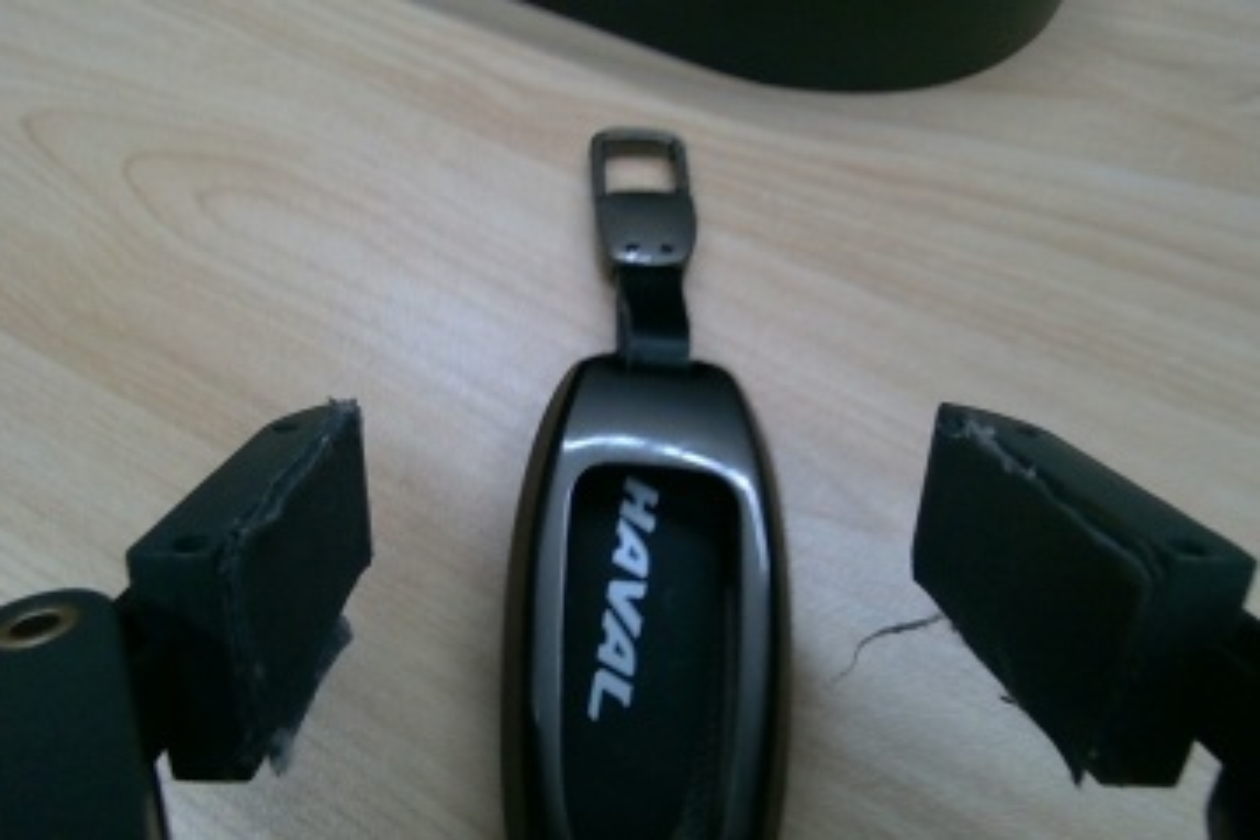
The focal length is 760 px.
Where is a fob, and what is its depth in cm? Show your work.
Location: (645, 621)
Edge pixels: (526, 484), (771, 484)
Span in the image = 771 − 526 = 245 px
Physical span ≈ 3.7 cm
Distance from the camera = focal length × physical span / span in the image = 760 × 3.7 / 245 = 11.5 cm
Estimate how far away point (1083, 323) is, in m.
0.15
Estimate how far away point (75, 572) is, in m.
0.12
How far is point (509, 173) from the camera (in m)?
0.17
